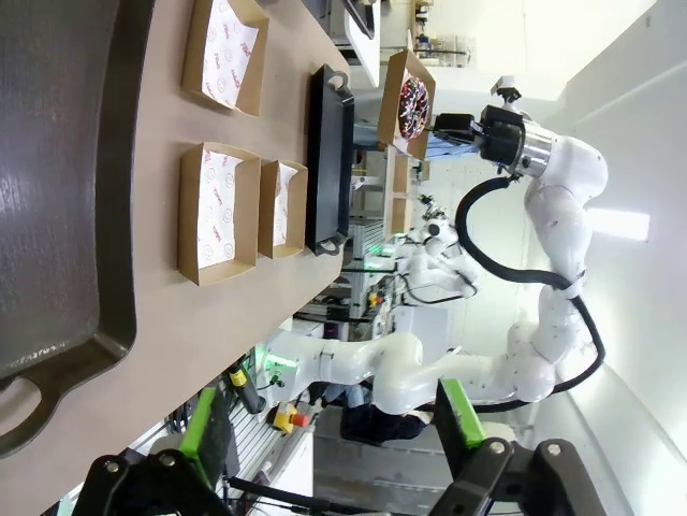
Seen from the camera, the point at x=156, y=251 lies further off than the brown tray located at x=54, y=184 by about 126 mm.
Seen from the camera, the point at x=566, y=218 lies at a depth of 547 mm.
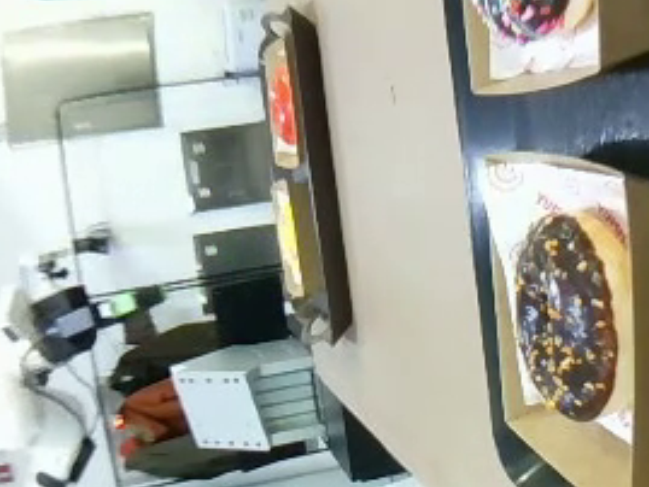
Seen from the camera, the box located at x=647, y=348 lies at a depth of 318 mm.
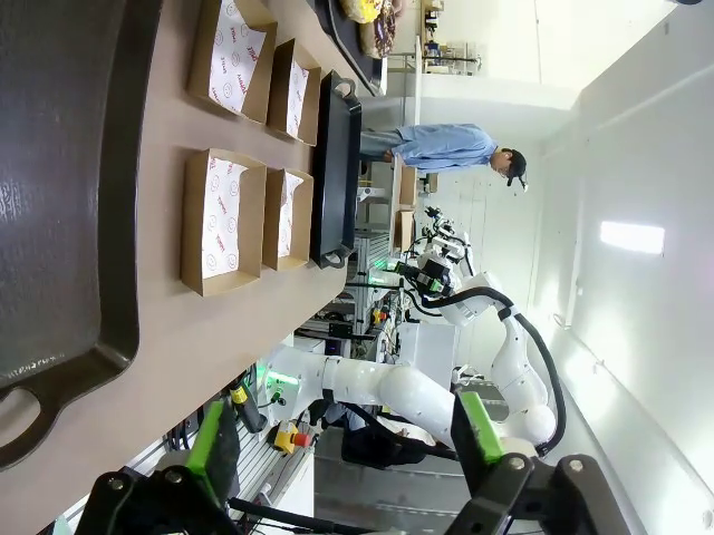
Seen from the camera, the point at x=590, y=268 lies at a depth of 3416 mm.
